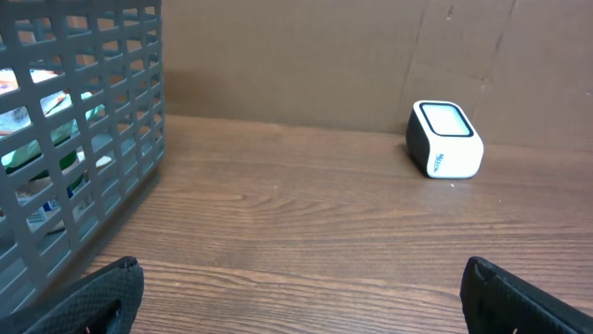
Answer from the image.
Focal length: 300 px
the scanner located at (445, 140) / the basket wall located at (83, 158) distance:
45.5 cm
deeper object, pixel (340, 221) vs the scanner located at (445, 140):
The scanner located at (445, 140)
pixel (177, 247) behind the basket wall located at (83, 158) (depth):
7.3 cm
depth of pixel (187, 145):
51.9 cm
